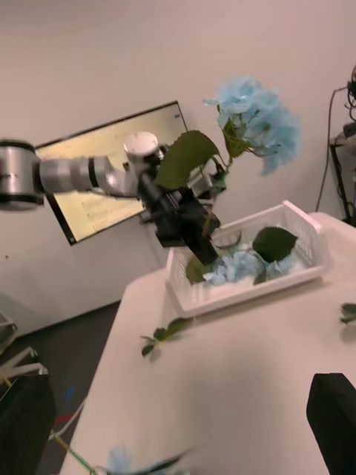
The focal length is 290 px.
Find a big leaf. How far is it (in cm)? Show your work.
Position in the image: (270, 245)
Endpoints: (258, 233), (289, 254)
Size in the image = sqrt((289 - 258)^2 + (254 - 233)^2) = 37 px
Actual size: about 9.3 cm
Distance from the camera = focal length * actual size / size in the image = 290 * 9.3 / 37 = 72.9 cm
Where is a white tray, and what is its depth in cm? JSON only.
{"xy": [311, 246], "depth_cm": 67.7}
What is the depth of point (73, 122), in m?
2.217
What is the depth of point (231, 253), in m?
0.782
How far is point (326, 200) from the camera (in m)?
2.344
